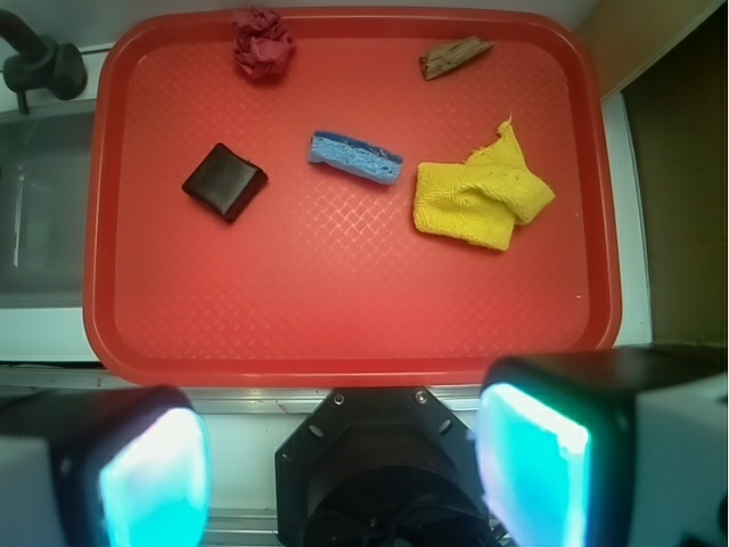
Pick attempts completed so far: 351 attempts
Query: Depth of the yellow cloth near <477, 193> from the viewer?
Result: 28.2 cm from the camera.
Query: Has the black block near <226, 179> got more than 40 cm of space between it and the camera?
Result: No.
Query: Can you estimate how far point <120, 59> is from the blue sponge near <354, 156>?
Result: Somewhere around 21.5 cm.
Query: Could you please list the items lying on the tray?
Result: Crumpled red paper, brown wood-like piece, dark block, blue sponge, yellow cloth
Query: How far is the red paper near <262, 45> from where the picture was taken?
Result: It's about 28.6 cm away.
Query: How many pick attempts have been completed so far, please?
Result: 351 attempts
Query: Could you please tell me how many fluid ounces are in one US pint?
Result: There are 16 US fluid ounces in one US pint.
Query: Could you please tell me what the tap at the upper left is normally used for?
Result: Dispensing water
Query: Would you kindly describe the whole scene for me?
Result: A tray with raised edges sits beside a grey basin with a dark tap, and a few small items are spread out on it. Two gripper fingers with glowing, bluish-white surfaces reach in from the bottom corners, with a dark mechanical part between them.
